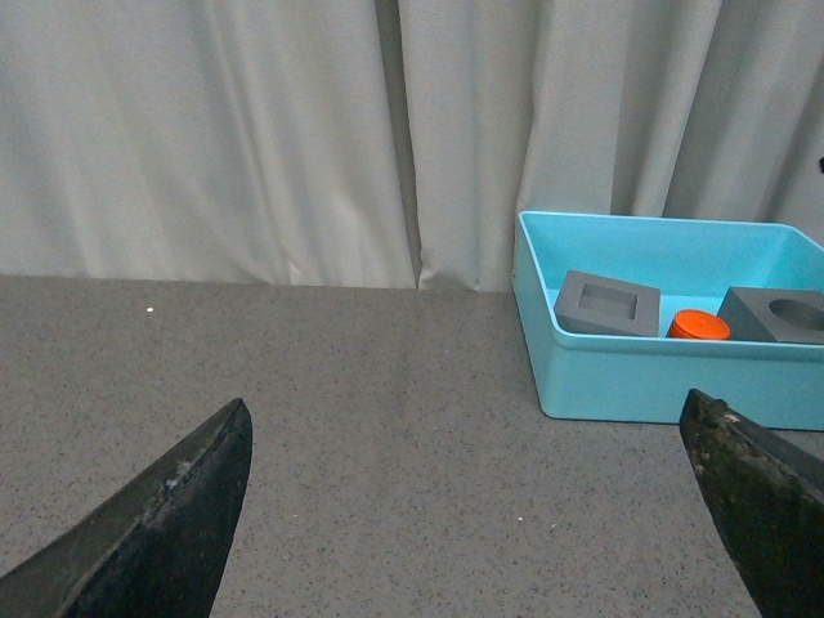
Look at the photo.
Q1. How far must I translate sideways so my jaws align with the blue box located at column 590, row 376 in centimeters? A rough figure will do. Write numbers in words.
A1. Fourteen centimetres right.

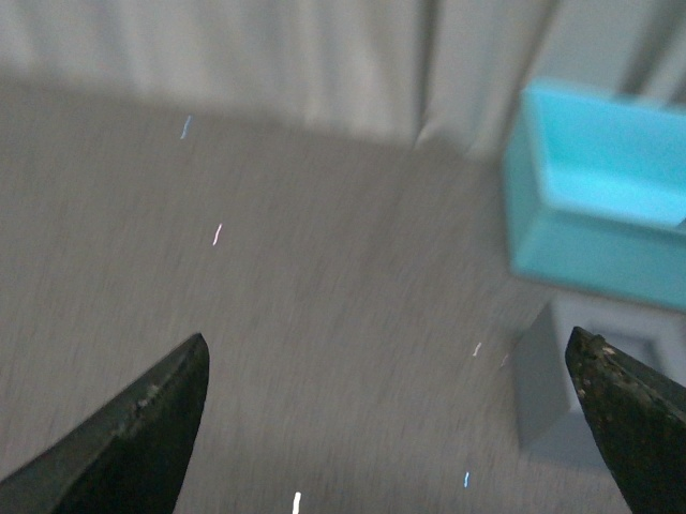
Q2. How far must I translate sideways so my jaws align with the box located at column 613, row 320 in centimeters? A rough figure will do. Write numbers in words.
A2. Nineteen centimetres right.

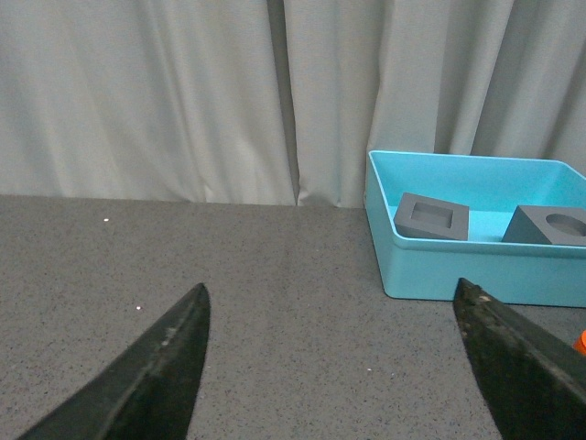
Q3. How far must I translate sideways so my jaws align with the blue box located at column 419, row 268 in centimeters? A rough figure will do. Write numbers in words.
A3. Fourteen centimetres right.

